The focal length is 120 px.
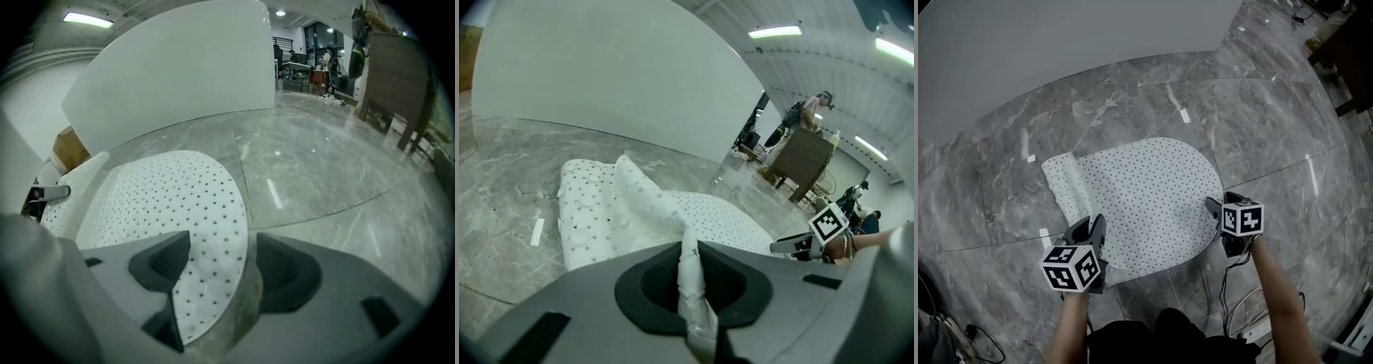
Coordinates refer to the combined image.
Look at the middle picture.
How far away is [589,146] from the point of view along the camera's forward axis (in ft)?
0.969

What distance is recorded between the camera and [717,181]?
520 mm

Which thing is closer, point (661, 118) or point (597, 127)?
point (597, 127)

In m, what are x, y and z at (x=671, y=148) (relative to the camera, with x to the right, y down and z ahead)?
(-0.076, -0.160, 0.588)

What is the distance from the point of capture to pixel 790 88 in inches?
112.91

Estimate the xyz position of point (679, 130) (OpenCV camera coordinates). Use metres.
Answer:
(-0.035, -0.235, 0.548)

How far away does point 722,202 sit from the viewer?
1.209 ft

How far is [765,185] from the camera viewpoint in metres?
1.006

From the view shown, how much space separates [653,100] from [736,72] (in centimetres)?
42.7

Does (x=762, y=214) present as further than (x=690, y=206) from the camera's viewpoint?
Yes

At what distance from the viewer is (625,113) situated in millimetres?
409

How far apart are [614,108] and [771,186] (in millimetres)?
1420

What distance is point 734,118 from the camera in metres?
0.638

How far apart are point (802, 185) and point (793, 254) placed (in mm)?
1205

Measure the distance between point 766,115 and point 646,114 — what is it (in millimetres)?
7400

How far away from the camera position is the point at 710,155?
0.729 metres

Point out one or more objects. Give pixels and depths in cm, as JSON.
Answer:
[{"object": "mat", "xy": [632, 211], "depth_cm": 15.0}]

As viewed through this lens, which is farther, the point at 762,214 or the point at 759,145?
the point at 759,145
